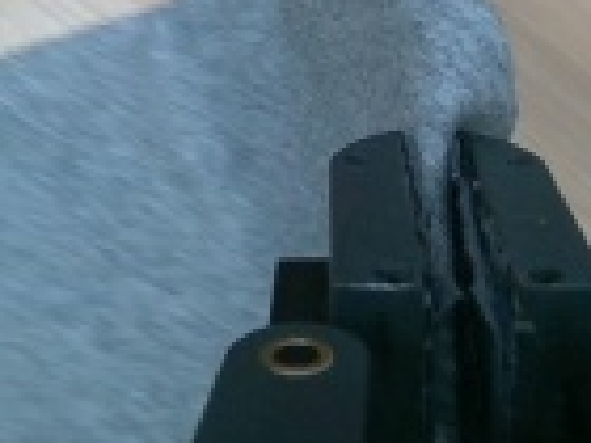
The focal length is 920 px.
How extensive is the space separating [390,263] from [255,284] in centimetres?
10.9

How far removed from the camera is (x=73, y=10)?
0.23m

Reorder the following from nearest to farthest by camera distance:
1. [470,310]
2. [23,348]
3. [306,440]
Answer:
[306,440] → [470,310] → [23,348]

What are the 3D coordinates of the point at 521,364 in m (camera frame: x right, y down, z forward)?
(0.019, 0.012, 0.076)

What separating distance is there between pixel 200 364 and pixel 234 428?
123 millimetres

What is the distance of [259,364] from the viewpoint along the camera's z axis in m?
0.07

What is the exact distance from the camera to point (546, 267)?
0.254ft

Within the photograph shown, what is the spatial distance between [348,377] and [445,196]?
3.9cm

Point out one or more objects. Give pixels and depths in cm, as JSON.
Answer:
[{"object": "grey hat", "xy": [94, 259], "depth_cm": 19.4}]

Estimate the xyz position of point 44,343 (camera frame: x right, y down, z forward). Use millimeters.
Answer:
(-50, 24, 188)

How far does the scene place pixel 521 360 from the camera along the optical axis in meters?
0.08

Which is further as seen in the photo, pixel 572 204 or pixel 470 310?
pixel 572 204

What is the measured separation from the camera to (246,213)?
191 mm

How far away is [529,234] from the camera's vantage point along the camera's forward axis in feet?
0.27

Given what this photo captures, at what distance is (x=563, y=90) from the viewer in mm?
212

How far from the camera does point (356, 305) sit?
79 millimetres

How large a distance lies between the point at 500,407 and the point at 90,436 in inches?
4.66

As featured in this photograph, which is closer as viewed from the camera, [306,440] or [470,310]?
[306,440]
